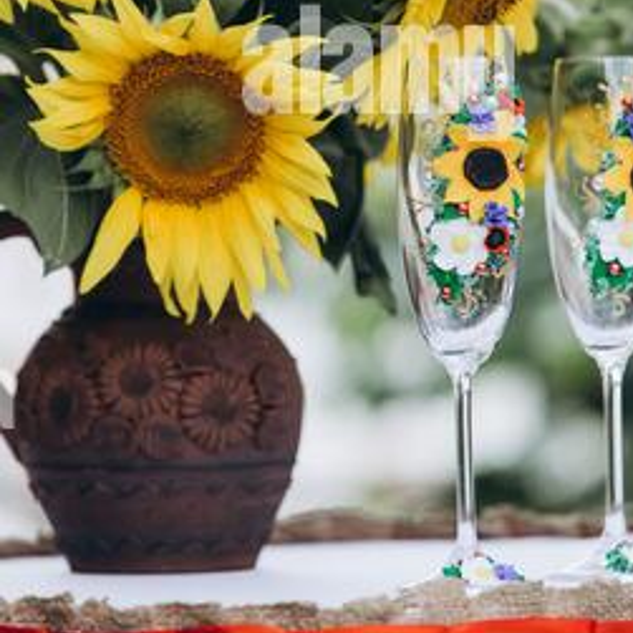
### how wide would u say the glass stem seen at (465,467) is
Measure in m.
0.007

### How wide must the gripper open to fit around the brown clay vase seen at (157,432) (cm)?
13.8

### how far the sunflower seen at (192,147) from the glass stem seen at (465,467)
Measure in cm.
19.9

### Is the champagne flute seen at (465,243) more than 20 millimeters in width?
Yes

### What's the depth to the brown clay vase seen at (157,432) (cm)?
170.9

